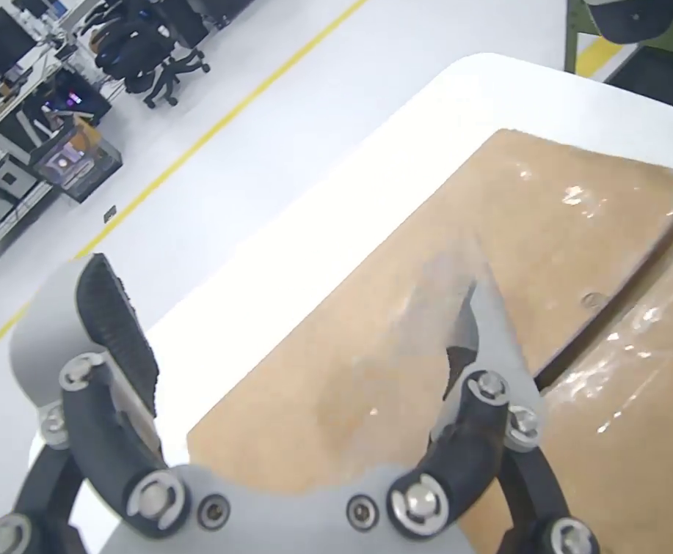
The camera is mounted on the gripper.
How far back from the lens is pixel (x=455, y=56)? Give it in m. Leave out the unit.

1.46

Determine whether pixel (x=12, y=237) is positioned at a distance of less than 4 meters from the camera.

Yes.

What's the camera depth reading for pixel (x=125, y=485)? Give it in m. Leave out the unit.

0.06

Compared with pixel (x=136, y=116), is pixel (x=195, y=335) closer to the camera?

Yes.

How far do you reckon pixel (x=136, y=116) is from pixel (x=195, y=335)? Give it in m. Leave out the unit.

2.91

